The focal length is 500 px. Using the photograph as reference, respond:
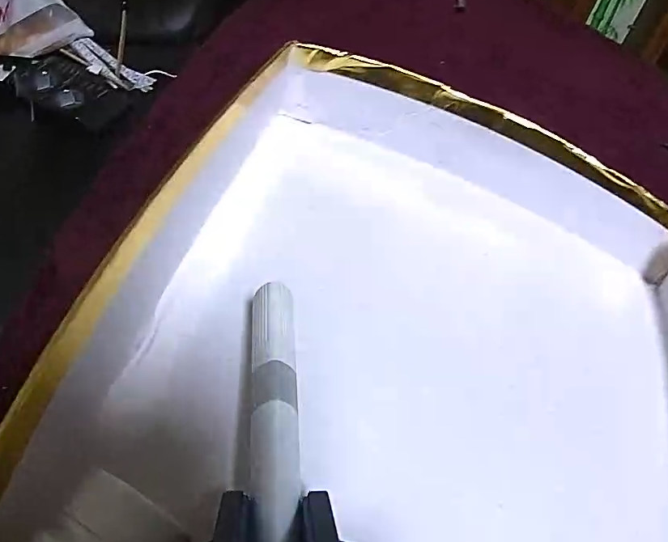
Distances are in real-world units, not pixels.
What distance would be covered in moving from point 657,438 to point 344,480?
145mm

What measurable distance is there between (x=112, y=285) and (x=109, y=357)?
22mm

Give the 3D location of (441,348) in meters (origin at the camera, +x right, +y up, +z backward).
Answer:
(0.038, -0.026, -0.170)

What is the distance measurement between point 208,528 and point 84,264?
105 millimetres

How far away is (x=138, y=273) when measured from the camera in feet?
0.435

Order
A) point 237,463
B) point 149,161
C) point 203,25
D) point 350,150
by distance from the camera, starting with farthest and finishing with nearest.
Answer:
point 203,25, point 350,150, point 149,161, point 237,463

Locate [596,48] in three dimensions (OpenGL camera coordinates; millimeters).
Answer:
(367, 327, -579)

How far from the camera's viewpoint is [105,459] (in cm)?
11.7

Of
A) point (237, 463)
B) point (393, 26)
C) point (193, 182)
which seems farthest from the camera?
point (393, 26)

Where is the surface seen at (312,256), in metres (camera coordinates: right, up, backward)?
(-0.008, 0.005, -0.181)

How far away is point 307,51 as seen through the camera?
0.216 metres

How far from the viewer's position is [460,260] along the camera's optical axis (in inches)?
7.88

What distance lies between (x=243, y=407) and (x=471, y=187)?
0.158 m

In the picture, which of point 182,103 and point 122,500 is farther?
point 182,103

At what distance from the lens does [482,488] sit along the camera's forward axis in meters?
0.140

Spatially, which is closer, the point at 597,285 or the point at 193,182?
the point at 193,182

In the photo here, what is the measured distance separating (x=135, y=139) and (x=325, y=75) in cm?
9.3

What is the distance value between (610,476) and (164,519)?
0.157 metres

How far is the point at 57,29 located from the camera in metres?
0.817

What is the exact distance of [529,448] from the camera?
154 mm

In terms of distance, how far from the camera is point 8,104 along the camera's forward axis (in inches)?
28.57

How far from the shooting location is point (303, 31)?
320 millimetres

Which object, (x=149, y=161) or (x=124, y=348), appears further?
(x=149, y=161)
